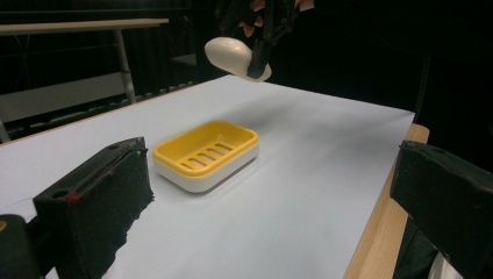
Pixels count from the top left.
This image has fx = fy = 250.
Prompt: width of the dish?
Response: 5.3 inches

Prompt: Say the depth of the soap.
Response: 10.3 inches

Prompt: How far away from the viewer does the dish sit?
Response: 14.3 inches

